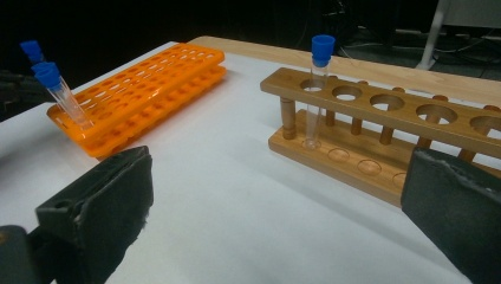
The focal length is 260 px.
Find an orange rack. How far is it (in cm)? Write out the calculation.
Location: (125, 103)
Endpoints: (69, 136), (224, 58)
Size in pixels = √((224 − 69)² + (136 − 58)²) = 174 px
Real size ≈ 23.6 cm
Depth = focal length × real size / size in pixels = 260 × 23.6 / 174 = 35.3 cm
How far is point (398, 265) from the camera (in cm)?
18.1
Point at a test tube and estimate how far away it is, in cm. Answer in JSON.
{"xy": [323, 42], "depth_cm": 19.1}
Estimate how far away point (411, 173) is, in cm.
8.1
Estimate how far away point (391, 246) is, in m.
0.191
